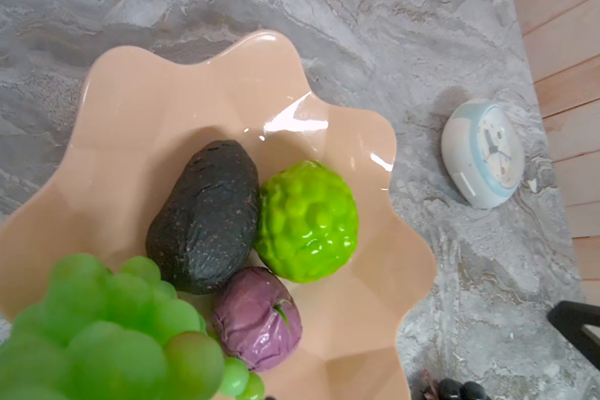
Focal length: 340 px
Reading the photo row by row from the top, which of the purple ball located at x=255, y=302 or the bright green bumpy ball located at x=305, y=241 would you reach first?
the bright green bumpy ball
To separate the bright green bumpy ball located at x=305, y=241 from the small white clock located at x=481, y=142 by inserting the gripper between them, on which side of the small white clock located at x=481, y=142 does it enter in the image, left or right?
left
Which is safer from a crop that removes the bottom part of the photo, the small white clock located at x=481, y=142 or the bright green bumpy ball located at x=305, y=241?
the small white clock
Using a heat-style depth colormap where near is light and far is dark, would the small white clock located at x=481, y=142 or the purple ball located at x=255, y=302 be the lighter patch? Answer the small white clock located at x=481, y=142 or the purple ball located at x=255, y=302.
the purple ball
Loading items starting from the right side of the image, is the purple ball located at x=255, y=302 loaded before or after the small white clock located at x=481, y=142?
after
